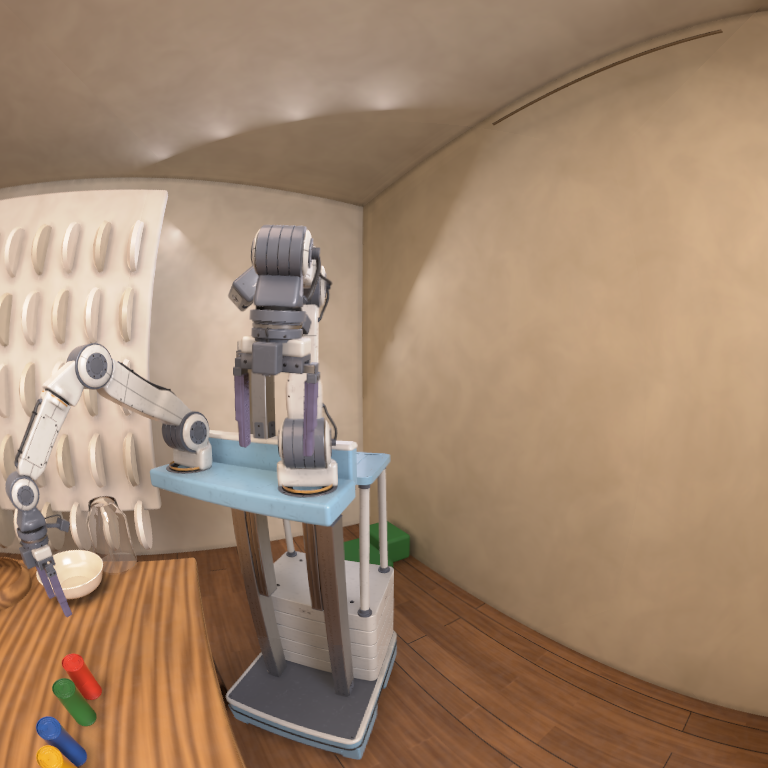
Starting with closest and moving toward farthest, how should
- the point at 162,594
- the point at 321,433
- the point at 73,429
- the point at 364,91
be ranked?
the point at 321,433
the point at 162,594
the point at 73,429
the point at 364,91

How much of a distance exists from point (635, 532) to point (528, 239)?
1.484 meters

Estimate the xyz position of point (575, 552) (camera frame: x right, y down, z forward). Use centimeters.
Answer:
(91.9, 80.9, 127.9)

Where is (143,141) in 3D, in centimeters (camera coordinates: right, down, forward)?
(-167.4, -168.8, 145.4)

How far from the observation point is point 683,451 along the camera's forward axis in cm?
89.5

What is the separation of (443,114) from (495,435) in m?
2.005

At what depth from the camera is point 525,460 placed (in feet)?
5.169

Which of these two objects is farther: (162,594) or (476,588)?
(476,588)

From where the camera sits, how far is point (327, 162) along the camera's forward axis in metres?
2.175

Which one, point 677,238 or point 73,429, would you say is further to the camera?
point 73,429

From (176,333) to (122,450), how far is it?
109.0 cm

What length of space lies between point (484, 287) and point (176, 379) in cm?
223.1

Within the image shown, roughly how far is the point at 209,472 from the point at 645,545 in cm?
162.5

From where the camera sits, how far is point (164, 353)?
2.128 metres

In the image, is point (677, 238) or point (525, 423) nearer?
point (677, 238)

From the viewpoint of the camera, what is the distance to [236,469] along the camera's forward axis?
2.609 feet

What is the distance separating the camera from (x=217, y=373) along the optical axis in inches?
92.87

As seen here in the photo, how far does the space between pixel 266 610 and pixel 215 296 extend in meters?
2.212

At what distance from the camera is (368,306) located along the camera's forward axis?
2.914m

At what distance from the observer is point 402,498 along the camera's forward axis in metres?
2.525

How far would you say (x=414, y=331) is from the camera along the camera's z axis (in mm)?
2357

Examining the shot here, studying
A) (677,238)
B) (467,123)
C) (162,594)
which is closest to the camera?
(162,594)

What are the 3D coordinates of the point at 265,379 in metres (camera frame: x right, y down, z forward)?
(-0.304, -0.012, 0.821)
